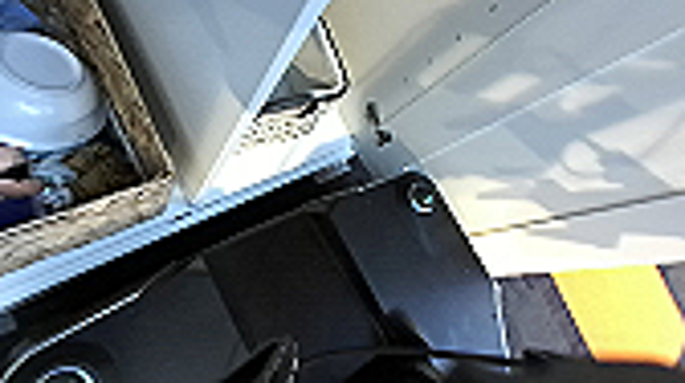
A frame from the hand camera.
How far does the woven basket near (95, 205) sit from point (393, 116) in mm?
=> 544 mm
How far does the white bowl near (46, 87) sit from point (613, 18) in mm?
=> 714 mm
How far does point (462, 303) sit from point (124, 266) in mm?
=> 592 mm
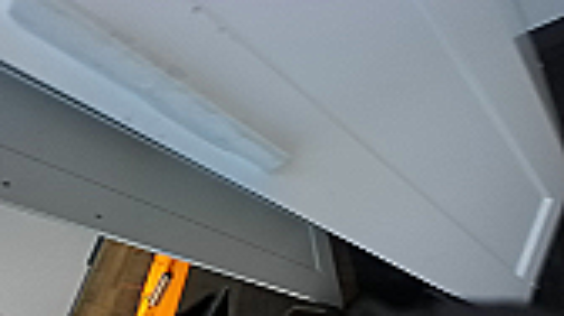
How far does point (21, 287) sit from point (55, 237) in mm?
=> 295 mm
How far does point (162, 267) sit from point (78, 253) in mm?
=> 513 mm
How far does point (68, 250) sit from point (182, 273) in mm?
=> 709 mm
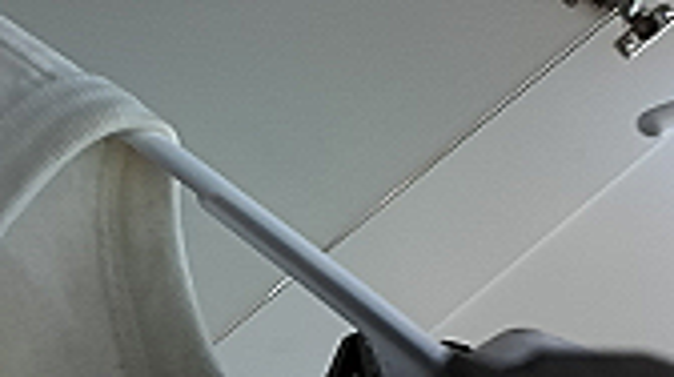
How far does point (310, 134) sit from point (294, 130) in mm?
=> 17 mm
